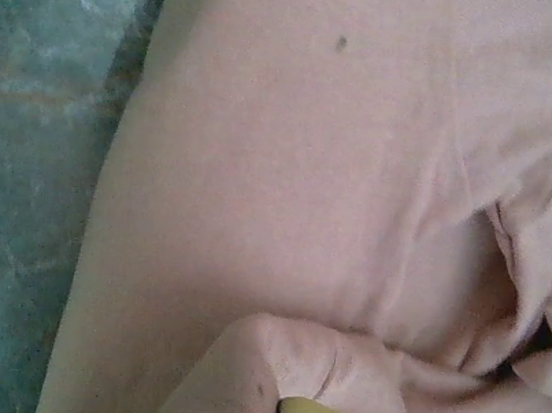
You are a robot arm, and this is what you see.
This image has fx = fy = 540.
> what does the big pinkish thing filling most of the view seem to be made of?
Soft woven or knit fabric
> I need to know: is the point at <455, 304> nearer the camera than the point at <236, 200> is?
no
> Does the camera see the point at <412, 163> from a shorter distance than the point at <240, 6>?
no
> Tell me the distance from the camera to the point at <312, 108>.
11.5 cm
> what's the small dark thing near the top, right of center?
It looks like a small dark spot or stain.
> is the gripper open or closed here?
Can't tell, not enough of it shows
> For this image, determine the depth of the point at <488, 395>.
17.0 cm
